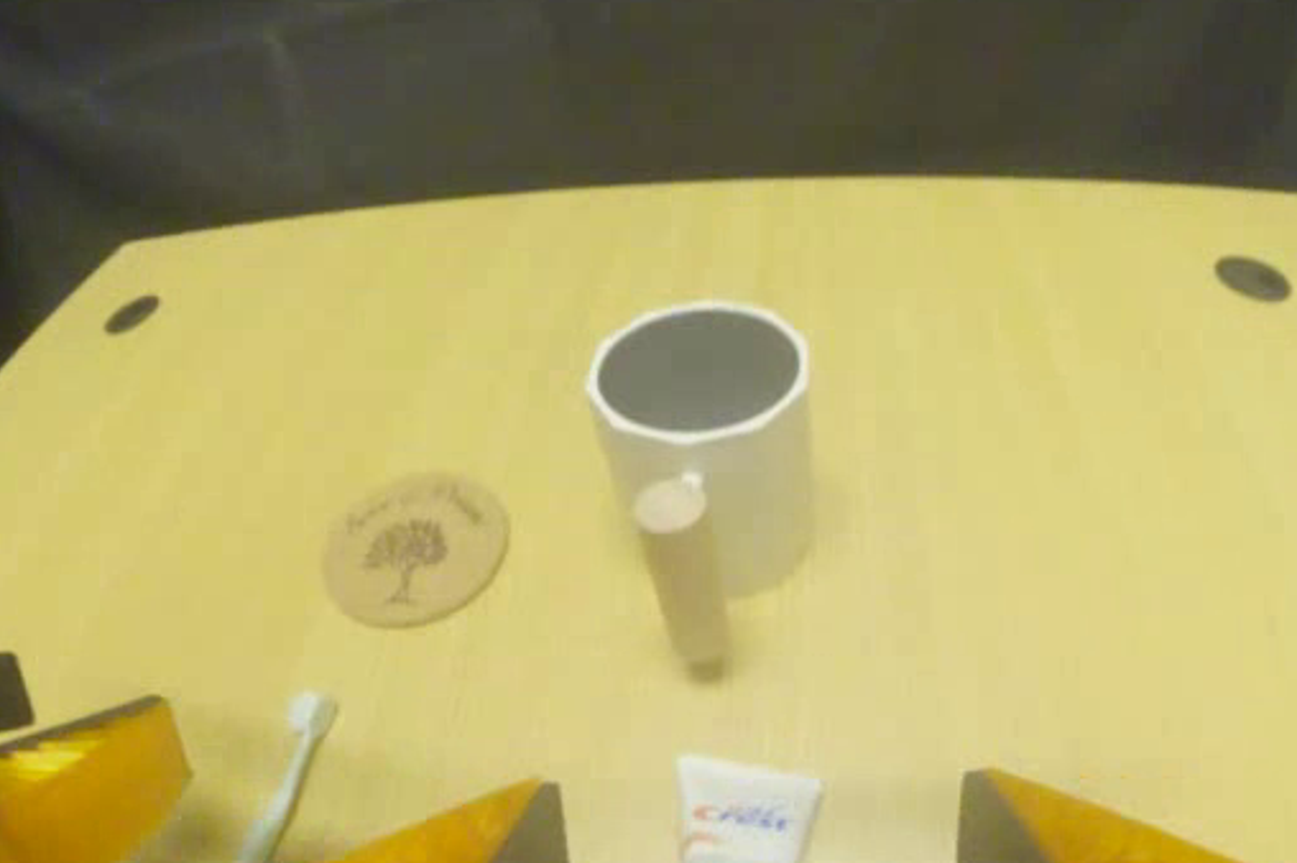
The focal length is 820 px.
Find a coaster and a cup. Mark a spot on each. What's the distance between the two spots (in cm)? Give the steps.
Coaster: at (407, 560), depth ≈ 33.4 cm
Cup: at (703, 368), depth ≈ 32.7 cm
Gap in the image plane ≈ 16.3 cm
Depth gap = 33.4 − 32.7 = 0.7 cm
Total distance = √(gap in the image plane² + depth gap²) = √(16.3² + 0.7²) = 16.3 cm
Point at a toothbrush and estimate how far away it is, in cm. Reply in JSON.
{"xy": [305, 705], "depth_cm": 26.9}
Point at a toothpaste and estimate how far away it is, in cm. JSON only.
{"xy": [746, 802], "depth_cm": 23.0}
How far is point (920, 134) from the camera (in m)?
0.623
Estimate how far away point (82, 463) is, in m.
0.394
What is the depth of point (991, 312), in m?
0.464
